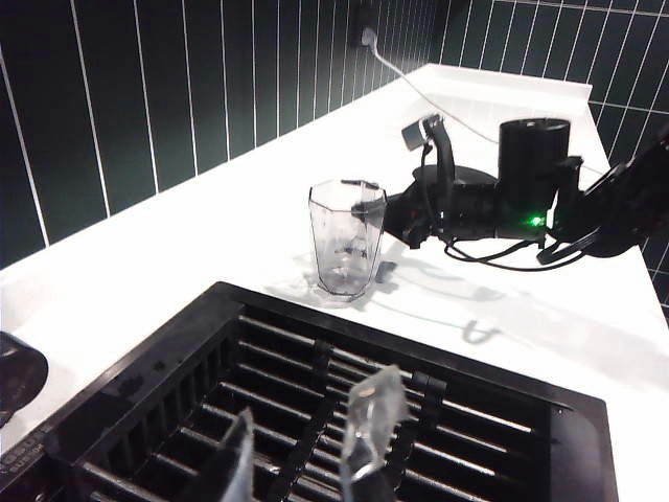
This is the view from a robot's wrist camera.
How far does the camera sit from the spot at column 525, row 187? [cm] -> About 43.6cm.
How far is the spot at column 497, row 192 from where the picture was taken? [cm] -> The depth is 46.3cm.
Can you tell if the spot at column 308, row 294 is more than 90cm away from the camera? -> no
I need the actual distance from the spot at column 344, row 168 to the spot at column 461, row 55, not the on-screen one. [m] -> Roughly 1.160m.
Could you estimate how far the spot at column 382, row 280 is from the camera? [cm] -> The camera is 56.7cm from the spot at column 382, row 280.
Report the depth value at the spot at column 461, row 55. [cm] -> Around 179.8cm.
